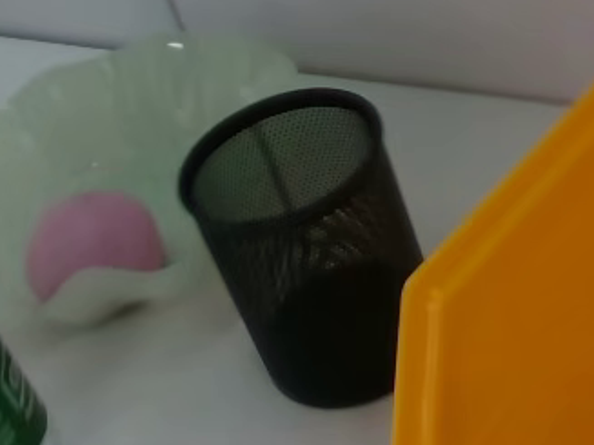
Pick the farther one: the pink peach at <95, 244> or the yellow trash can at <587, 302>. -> pink peach
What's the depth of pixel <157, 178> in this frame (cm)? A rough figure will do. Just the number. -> 62
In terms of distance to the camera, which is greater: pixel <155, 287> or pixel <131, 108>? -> pixel <131, 108>
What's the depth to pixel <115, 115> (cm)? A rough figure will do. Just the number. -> 65
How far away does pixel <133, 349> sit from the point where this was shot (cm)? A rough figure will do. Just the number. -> 52
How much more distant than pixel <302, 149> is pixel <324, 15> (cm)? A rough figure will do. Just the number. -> 17
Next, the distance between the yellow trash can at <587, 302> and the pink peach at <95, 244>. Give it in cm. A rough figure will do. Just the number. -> 24
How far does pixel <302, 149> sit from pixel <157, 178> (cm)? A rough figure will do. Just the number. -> 18
